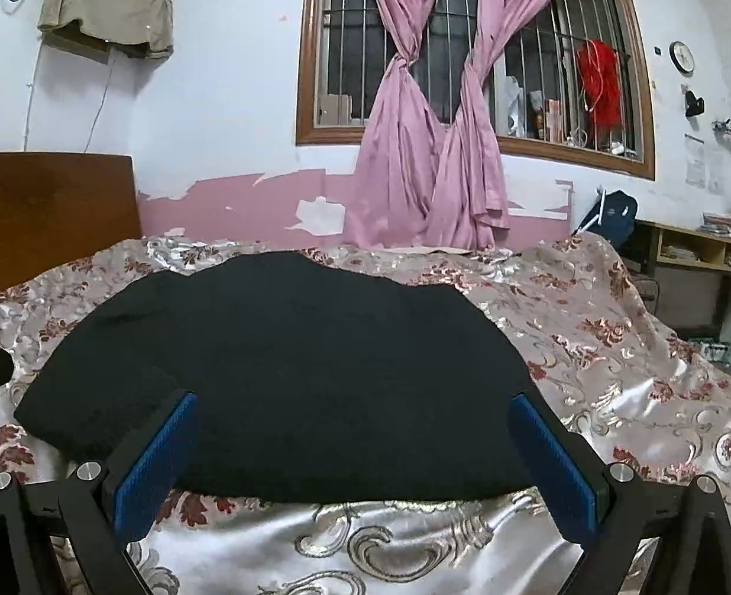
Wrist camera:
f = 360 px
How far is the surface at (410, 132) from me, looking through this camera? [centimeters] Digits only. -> 134.9
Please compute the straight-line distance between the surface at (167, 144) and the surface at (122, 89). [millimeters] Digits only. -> 419
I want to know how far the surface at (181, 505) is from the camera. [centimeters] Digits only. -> 23.8
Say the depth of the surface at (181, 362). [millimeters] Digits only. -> 285
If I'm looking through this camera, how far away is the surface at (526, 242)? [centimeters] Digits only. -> 146.8
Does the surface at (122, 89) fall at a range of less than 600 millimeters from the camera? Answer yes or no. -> no
